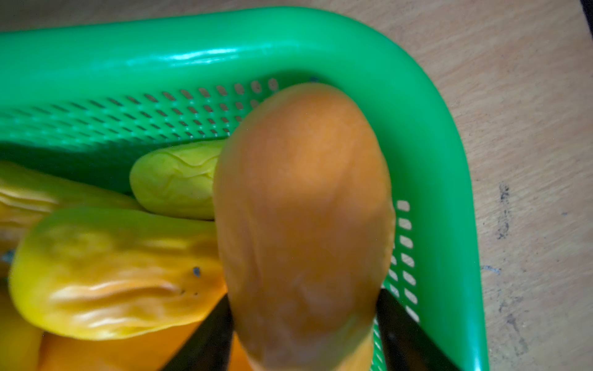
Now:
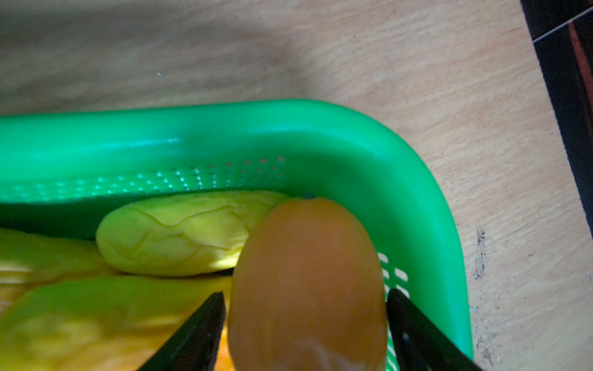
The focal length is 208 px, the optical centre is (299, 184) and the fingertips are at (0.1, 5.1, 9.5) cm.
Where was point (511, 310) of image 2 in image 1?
[541, 273]
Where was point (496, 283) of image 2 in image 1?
[523, 243]
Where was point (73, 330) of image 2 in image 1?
[90, 239]
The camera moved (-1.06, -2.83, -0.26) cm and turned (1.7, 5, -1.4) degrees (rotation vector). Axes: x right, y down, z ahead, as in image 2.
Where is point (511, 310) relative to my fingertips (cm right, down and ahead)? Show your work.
Same point in image 1: (541, 273)
Lens distortion: small, but non-square pixels can throw off triangulation
Estimated depth: about 19.1 cm
Right of the camera: about 19.6 cm
Down from the camera: about 10.9 cm
From the fingertips = (right, down, depth) - fingertips = (19.6, 10.9, 19.1) - (0.1, 5.1, 9.5) = (19.5, 5.8, 9.6) cm
Between the fingers? no
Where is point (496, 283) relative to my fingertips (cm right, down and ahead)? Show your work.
Same point in image 1: (523, 243)
Lens distortion: small, but non-square pixels can throw off triangulation
Estimated depth: about 19.0 cm
Right of the camera: about 18.1 cm
Down from the camera: about 8.5 cm
From the fingertips = (right, down, depth) - fingertips = (18.1, 8.5, 19.0) - (0.1, 5.1, 9.5) = (18.0, 3.4, 9.5) cm
Between the fingers? no
